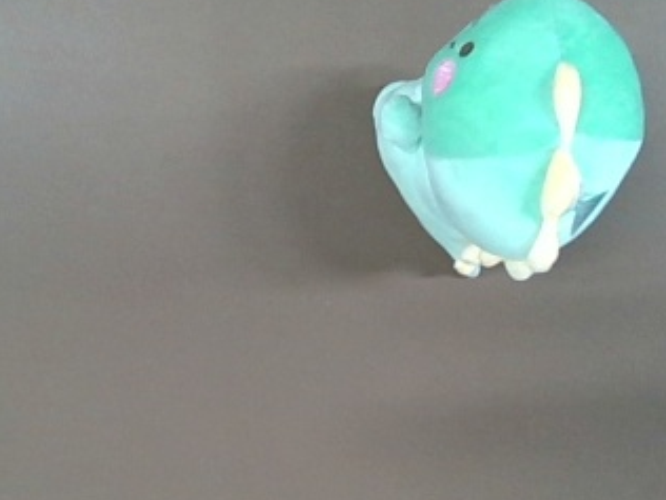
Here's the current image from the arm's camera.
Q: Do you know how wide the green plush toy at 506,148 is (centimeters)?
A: 10.6 cm
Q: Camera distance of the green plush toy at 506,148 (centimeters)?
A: 36.9 cm
